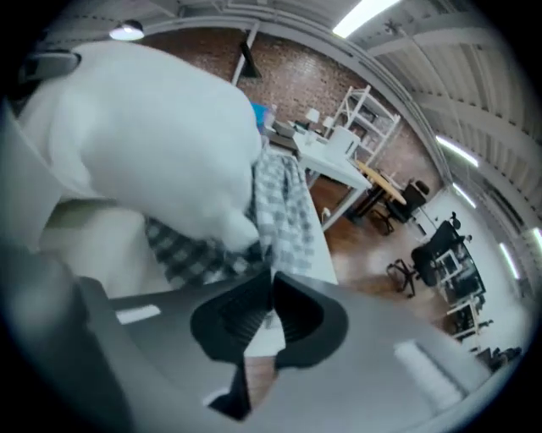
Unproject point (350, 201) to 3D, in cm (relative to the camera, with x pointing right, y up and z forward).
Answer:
(60.8, 7.3, 90.9)

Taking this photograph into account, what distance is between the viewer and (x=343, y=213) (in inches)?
72.15

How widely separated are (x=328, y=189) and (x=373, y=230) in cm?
109.2

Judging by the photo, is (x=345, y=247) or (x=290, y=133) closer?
(x=290, y=133)

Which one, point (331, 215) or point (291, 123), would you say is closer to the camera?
point (331, 215)

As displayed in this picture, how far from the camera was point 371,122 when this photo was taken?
215.1 centimetres

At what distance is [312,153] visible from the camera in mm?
746

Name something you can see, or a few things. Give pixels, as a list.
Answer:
- pillowcase (284, 211)
- bulging pillow (152, 136)

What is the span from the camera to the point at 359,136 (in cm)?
241.7

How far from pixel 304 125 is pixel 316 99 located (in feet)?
2.828

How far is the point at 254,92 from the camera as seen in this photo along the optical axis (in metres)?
1.970

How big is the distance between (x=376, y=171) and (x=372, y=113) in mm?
1583

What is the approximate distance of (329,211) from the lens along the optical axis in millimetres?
1795

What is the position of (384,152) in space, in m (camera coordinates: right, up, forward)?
(2.946, 1.543, 2.560)

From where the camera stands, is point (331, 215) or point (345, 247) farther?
point (345, 247)

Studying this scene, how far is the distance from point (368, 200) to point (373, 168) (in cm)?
216.0

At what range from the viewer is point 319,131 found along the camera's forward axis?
7.278 ft

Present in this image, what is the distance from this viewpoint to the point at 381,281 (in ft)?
3.992
